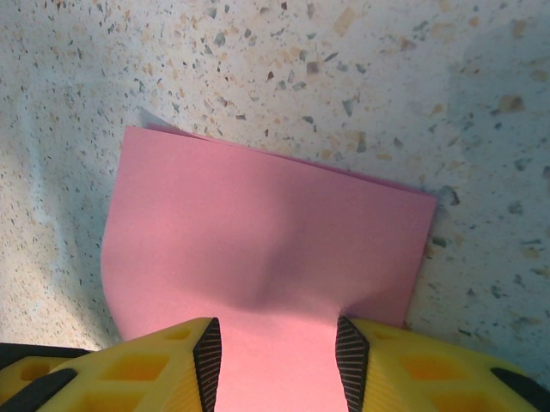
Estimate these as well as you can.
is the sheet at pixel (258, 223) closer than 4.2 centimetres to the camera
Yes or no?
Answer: no
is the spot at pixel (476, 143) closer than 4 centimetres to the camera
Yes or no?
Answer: no
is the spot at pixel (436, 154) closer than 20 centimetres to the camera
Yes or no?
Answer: yes
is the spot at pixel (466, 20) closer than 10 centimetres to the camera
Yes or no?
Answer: yes
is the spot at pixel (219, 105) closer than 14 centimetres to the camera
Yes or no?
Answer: yes
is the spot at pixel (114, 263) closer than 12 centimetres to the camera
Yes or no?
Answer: no
